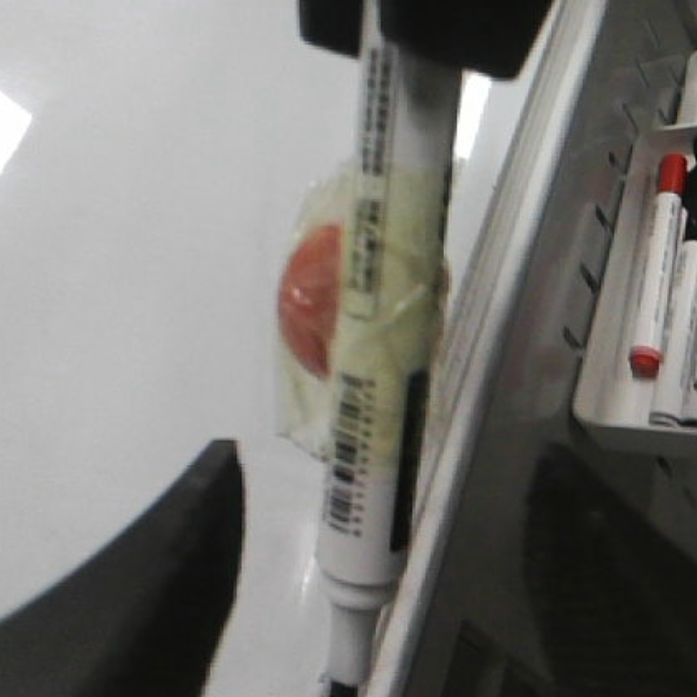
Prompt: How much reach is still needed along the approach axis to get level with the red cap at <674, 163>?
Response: The red cap at <674, 163>: 368 millimeters.

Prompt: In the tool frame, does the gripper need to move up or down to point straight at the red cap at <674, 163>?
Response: It's down in the gripper's frame.

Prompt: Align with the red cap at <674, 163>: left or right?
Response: Easy: right.

